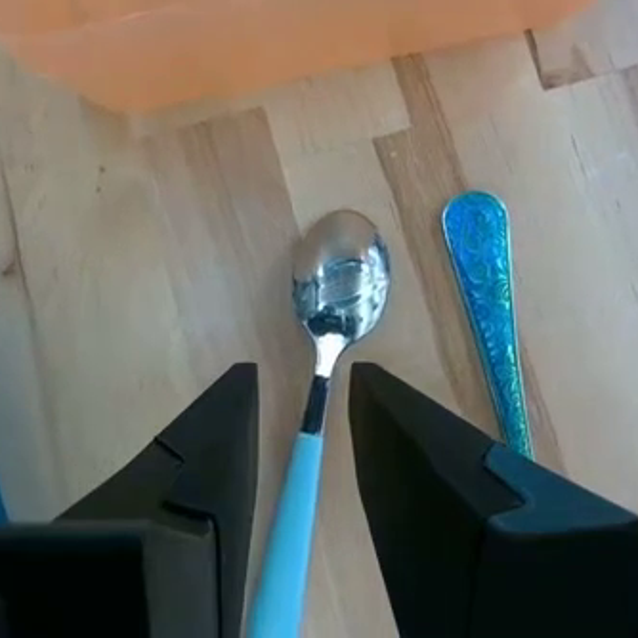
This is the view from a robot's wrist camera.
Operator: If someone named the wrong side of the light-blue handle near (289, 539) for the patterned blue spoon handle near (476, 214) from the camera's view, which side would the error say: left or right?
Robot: Left.
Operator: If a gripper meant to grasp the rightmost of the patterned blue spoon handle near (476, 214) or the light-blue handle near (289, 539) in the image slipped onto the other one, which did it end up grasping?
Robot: The light-blue handle.
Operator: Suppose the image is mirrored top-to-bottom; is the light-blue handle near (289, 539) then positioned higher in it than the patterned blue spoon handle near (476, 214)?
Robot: Yes.
